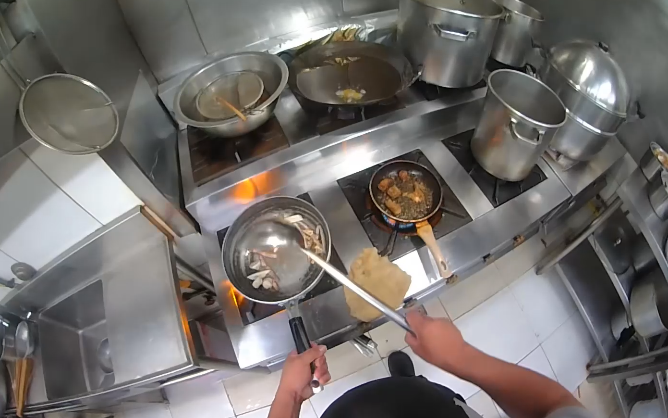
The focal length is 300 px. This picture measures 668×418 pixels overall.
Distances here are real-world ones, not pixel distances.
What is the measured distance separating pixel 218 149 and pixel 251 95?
0.694 feet

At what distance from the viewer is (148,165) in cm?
62.5

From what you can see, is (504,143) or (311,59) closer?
(504,143)

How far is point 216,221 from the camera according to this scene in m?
0.86

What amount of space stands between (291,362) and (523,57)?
4.611ft

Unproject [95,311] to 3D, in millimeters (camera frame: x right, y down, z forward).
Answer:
(-1275, 520, 1123)

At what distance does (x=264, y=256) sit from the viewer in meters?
0.77

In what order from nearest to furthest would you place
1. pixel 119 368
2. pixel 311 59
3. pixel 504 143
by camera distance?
pixel 119 368 → pixel 504 143 → pixel 311 59

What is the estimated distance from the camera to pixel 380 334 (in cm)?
138.2

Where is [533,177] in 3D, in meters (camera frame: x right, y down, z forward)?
(0.691, -0.118, 0.852)

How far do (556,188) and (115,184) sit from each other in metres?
1.51

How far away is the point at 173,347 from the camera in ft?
1.96

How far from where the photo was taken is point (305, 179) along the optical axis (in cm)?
101.1

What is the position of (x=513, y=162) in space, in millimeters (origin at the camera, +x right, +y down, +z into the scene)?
(560, -153, 795)

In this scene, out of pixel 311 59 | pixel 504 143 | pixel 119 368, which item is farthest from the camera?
pixel 311 59

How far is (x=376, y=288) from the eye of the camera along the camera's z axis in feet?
2.33

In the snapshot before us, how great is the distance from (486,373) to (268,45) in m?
1.14

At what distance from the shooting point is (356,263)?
2.497 feet

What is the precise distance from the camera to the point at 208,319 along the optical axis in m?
1.27

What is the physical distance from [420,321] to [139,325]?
0.71 m

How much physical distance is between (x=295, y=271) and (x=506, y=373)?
0.55 m

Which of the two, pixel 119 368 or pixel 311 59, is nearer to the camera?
pixel 119 368
